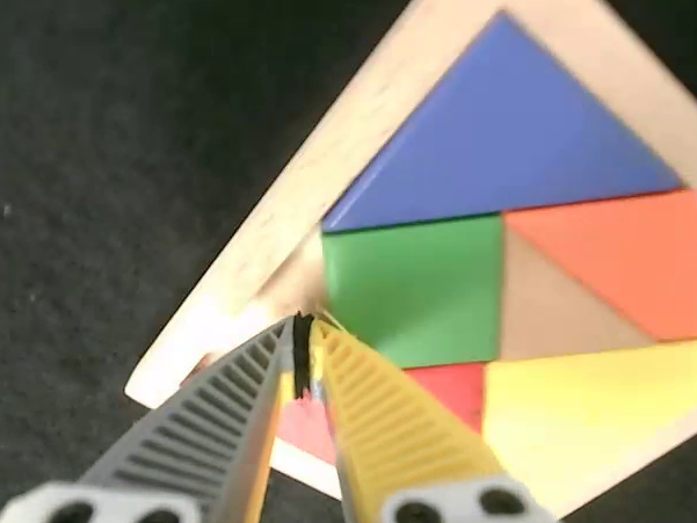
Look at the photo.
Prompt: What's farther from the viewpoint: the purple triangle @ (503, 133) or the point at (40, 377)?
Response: The point at (40, 377)

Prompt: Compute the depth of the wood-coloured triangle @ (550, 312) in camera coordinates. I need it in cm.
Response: Approx. 11.5cm

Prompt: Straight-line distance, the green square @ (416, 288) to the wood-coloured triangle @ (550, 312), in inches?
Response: Approx. 1.2in

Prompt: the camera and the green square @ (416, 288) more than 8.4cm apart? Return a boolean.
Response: True

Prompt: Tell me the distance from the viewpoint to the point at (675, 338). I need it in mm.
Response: Approx. 120mm

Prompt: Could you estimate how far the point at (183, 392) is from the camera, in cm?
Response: Approx. 9.7cm

